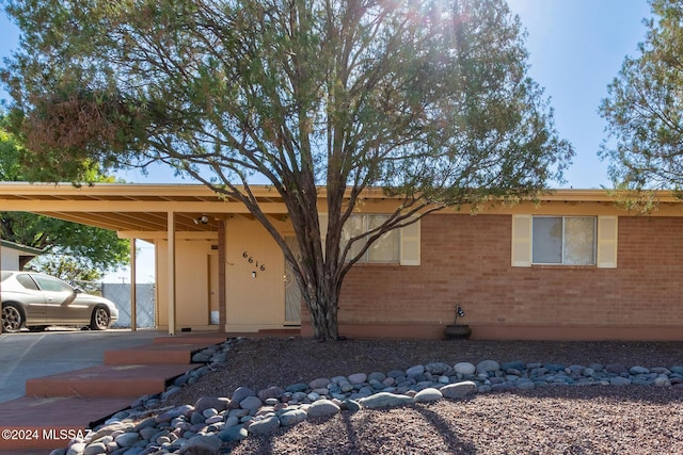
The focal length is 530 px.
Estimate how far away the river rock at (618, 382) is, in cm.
648.2
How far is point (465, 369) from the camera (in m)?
6.98
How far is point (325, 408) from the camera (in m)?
5.04
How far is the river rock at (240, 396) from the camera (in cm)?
591.0
